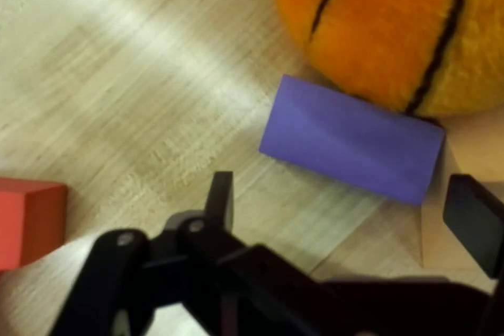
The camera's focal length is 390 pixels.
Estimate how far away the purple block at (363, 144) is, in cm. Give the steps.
Actual size: about 7.4 cm
Edge pixels: (270, 114), (434, 168)
Size in pixels = sqrt((434 - 270)^2 + (168 - 114)^2) = 173 px
Depth = focal length * actual size / size in pixels = 390 * 7.4 / 173 = 16.7 cm
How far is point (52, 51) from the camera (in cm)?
21.8
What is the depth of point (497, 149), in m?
0.159
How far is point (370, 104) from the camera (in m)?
0.167
